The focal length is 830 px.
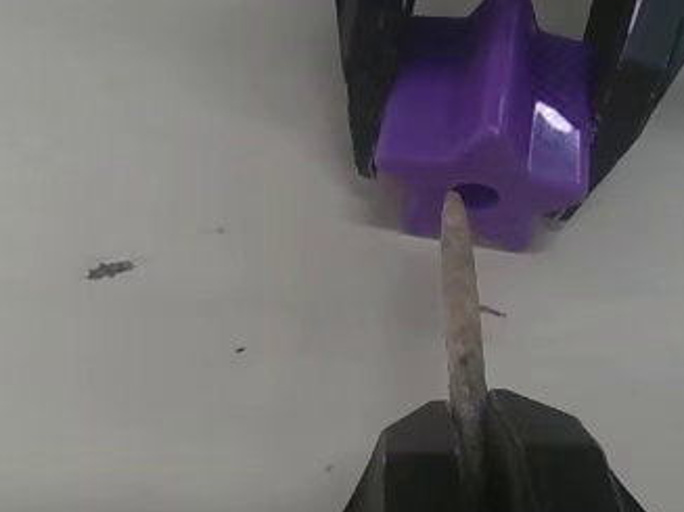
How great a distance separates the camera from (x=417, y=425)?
0.085m

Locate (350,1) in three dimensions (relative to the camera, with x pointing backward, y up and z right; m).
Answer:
(-0.125, 0.037, 0.001)

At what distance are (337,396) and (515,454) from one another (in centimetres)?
5.1

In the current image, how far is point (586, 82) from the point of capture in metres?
0.129

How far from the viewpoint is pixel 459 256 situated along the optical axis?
12.1 centimetres

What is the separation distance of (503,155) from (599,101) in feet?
0.068

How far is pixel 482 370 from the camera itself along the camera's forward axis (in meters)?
0.106

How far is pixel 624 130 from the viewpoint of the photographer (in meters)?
0.127

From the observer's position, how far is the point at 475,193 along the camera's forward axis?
0.129 meters

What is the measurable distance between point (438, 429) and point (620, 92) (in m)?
0.068

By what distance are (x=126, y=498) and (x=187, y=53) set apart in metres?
0.082

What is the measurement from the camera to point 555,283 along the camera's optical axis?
0.134 m

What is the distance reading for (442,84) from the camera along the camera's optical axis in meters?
0.128

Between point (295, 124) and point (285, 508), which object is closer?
point (285, 508)

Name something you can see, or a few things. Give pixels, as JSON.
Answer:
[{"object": "lace", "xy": [459, 299]}]

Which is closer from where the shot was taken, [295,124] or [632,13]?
[632,13]

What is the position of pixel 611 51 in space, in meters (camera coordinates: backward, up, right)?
(-0.126, 0.031, 0.041)
